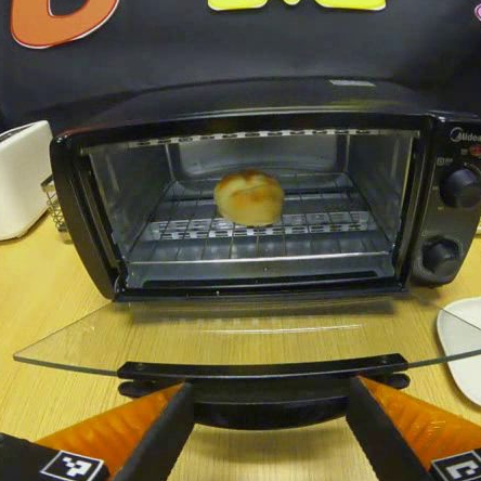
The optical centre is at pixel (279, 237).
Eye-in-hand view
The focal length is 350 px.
Input: What are the coordinates, in cm, of the round bun in a camera-centered frame with axes x right, y down, z forward?
Output: (-2.4, -4.5, 31.7)
